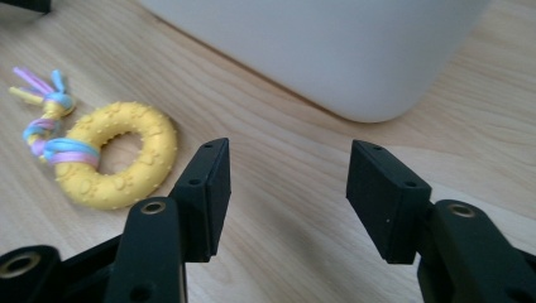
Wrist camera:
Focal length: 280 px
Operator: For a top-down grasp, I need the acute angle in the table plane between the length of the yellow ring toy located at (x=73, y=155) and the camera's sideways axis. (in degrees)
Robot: 27
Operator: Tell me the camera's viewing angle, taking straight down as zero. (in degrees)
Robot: 28
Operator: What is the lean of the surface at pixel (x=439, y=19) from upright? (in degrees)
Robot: 5
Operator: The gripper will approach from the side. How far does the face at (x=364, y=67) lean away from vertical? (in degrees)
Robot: 0
